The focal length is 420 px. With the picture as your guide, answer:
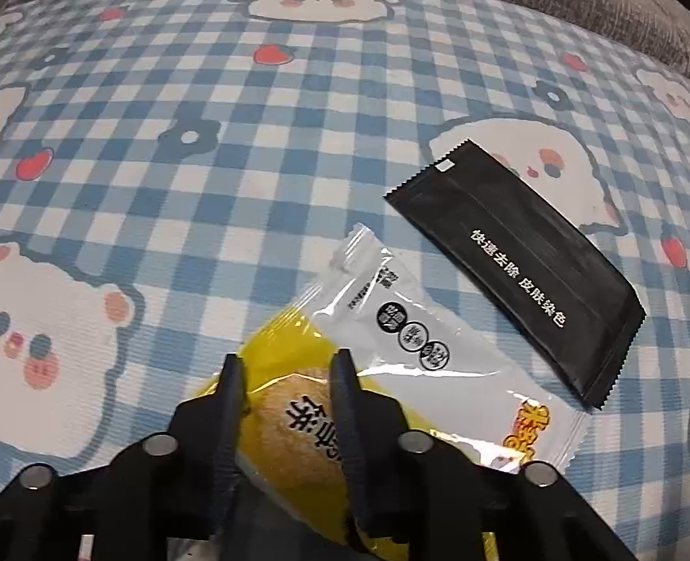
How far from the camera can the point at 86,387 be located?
0.119 meters

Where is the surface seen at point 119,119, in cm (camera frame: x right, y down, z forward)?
(-11.3, -8.3, 17.7)

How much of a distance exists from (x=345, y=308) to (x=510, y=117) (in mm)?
152

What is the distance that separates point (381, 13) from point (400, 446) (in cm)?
27.1

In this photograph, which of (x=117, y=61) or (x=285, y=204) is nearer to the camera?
(x=285, y=204)

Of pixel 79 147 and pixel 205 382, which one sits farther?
pixel 79 147

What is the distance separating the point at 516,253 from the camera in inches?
6.19

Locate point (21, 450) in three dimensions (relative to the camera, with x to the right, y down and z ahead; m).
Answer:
(-0.111, 0.062, 0.104)

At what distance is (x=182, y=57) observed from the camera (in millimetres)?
204

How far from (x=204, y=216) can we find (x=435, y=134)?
114 millimetres

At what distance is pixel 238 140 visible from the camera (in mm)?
175

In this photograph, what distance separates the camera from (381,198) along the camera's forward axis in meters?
0.167

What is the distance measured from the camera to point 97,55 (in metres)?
0.206

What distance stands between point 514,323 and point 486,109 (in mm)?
121

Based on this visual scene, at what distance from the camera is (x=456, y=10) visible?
0.260 metres

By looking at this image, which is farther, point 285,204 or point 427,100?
point 427,100

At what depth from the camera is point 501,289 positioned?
149 millimetres

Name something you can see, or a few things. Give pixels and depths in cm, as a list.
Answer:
- black sachet [512, 273]: 15.3 cm
- blue checked tablecloth [154, 206]: 15.5 cm
